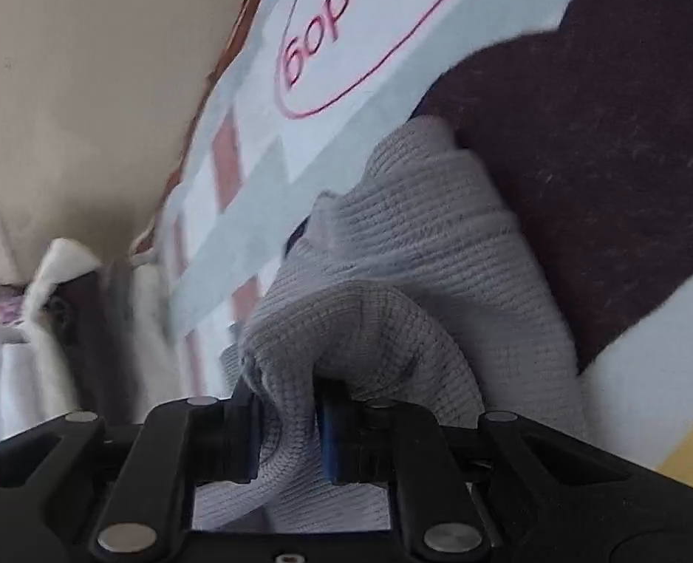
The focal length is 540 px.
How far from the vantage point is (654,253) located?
11.7cm

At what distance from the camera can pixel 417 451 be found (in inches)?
3.20

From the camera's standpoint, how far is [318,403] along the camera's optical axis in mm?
112

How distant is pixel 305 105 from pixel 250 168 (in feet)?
0.309

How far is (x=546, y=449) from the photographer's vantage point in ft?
0.270

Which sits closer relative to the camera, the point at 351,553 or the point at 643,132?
the point at 351,553

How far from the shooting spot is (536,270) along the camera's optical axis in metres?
0.131

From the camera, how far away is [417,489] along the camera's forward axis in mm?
70

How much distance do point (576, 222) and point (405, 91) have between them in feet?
0.309

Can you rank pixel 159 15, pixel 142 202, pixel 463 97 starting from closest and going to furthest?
pixel 463 97, pixel 159 15, pixel 142 202

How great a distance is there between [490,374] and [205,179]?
0.387m

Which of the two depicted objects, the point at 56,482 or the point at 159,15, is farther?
the point at 159,15

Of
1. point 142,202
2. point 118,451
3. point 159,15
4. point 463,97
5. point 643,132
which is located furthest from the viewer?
point 142,202

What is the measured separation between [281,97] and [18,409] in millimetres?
493

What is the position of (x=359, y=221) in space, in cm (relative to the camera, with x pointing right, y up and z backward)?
(0.3, 1.5, -13.6)

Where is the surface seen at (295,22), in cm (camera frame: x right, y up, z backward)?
(-2.7, 14.5, -28.6)

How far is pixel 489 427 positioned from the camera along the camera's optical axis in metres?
0.089

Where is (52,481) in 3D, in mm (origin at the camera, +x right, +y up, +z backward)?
(-39, -28, -64)

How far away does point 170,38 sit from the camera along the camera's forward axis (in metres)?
0.368

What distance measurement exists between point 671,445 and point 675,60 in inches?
3.52

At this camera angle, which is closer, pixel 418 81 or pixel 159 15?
pixel 418 81

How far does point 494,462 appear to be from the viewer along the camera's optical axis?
82 millimetres

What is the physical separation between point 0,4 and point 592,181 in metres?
0.362
